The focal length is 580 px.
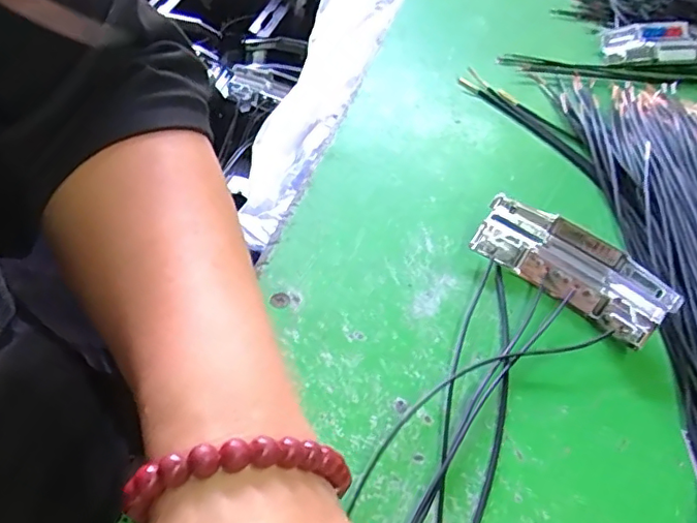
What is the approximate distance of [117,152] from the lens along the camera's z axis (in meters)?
0.22

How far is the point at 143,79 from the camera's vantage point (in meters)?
0.24

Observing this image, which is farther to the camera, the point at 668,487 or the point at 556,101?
the point at 556,101

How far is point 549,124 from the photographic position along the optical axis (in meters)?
0.39

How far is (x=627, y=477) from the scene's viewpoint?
0.794 feet

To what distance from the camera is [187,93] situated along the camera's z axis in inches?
10.14

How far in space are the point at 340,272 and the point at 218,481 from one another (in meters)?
0.16

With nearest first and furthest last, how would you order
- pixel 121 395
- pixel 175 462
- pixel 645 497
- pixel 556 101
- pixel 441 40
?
pixel 175 462, pixel 645 497, pixel 121 395, pixel 556 101, pixel 441 40

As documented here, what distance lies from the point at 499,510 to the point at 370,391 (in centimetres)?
7.0

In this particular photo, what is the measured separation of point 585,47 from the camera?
462 millimetres

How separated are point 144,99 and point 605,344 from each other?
0.23m

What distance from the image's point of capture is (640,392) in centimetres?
26.7

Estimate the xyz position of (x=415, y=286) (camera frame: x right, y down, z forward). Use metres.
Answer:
(0.034, 0.013, 0.297)

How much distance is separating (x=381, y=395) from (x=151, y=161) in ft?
0.45

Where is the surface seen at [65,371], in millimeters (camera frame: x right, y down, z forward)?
(-160, 62, 333)

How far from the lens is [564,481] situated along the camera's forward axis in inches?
9.38

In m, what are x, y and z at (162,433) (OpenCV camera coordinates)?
(-0.050, 0.046, 0.157)

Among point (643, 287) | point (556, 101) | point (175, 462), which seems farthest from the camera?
point (556, 101)

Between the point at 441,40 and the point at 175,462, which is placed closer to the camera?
the point at 175,462

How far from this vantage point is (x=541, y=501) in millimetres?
231

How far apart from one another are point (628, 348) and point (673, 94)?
0.23 metres

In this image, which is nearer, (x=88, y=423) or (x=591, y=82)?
(x=88, y=423)

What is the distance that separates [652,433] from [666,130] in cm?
22.1
